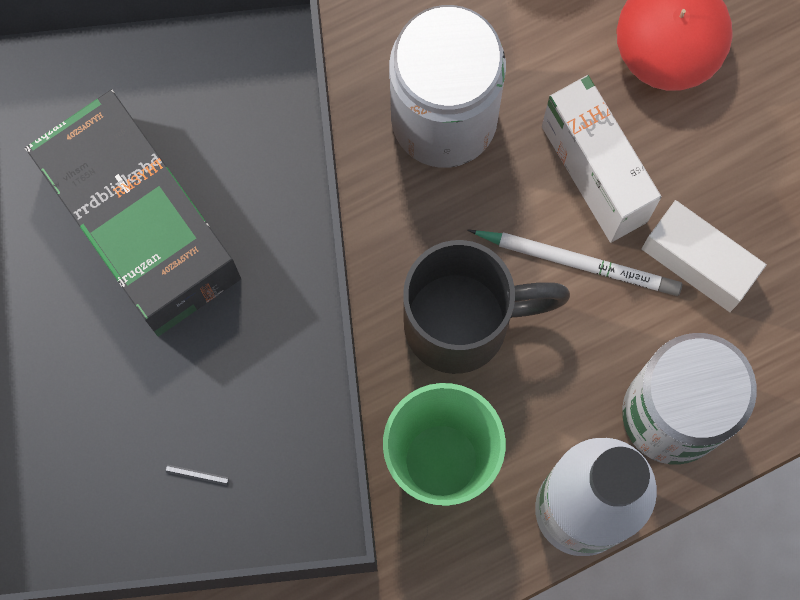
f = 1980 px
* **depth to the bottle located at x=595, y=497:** 1.05 m.
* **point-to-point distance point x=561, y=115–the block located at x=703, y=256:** 0.13 m.
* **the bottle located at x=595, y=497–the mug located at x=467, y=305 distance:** 0.25 m.
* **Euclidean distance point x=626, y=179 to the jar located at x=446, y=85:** 0.13 m.
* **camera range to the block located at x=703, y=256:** 1.24 m.
